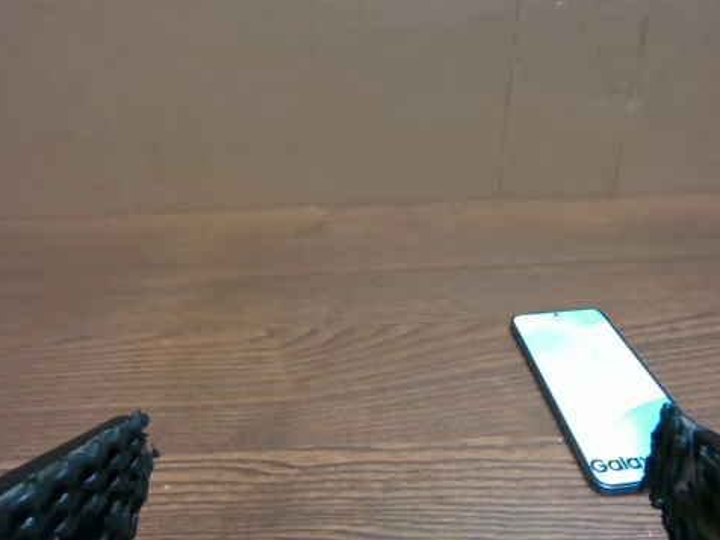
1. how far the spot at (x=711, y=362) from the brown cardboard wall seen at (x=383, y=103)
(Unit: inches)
Roughly 16.2 in in a straight line.
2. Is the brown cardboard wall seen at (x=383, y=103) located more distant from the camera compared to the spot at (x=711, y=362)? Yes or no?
Yes
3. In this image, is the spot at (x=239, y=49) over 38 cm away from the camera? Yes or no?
Yes
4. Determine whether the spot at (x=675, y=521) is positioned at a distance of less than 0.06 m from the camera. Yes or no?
No
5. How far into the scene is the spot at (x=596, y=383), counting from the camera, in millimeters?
Close to 316 mm.
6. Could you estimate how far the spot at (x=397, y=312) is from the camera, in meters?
Maybe 0.413 m.
